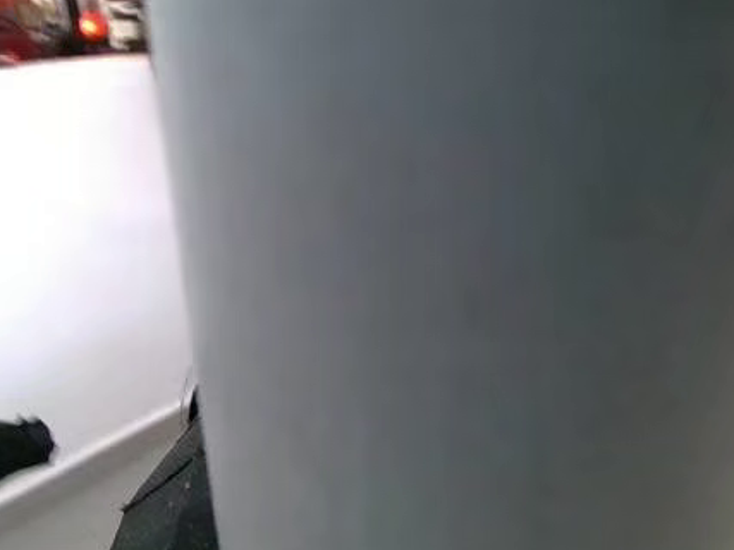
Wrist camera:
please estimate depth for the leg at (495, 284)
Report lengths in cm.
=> Approximately 4.7 centimeters.
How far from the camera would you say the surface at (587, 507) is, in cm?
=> It's roughly 5.2 centimeters from the lens.
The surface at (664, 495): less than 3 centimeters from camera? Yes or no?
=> No
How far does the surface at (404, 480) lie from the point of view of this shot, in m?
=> It's 0.053 meters away.
